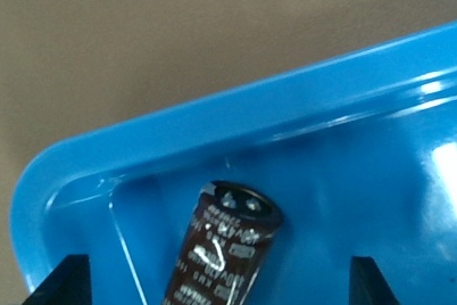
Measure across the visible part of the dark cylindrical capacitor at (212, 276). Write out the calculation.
Actual span: about 2.7 cm
Endpoints: (176, 261), (249, 292)
Span in the image = sqrt((249 - 176)^2 + (292 - 261)^2) = 79 px
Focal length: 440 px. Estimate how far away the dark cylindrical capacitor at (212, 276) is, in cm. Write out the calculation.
Distance from the camera = focal length * actual span / span in the image = 440 * 2.7 / 79 = 15.0 cm
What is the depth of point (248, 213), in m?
0.145
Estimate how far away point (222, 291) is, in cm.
14.3
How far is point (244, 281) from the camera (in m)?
0.143
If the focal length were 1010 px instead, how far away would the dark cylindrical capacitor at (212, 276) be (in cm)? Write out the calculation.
Distance from the camera = focal length * actual span / span in the image = 1010 * 2.7 / 79 = 34.5 cm
